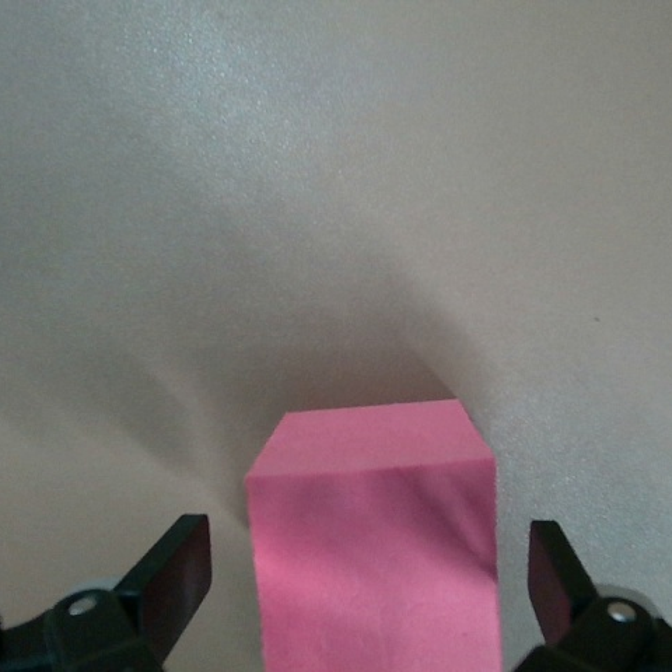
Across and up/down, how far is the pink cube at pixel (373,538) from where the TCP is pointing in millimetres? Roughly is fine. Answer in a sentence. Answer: To aim the arm at the pink cube at pixel (373,538), jog it 3 mm to the right and 18 mm up.
